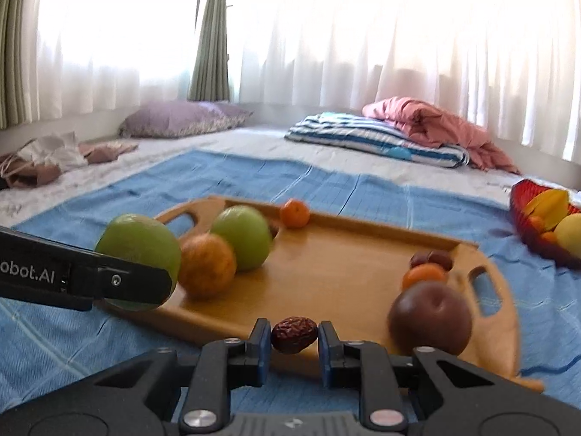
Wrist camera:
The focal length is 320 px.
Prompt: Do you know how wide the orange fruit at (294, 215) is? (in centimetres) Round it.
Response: 4 centimetres

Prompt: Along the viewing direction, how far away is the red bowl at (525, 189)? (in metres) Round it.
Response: 0.51 metres

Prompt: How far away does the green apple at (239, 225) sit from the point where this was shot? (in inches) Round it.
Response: 11 inches

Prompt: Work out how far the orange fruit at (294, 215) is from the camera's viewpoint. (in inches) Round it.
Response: 15 inches

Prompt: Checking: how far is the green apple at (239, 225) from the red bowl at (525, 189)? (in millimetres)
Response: 562 millimetres

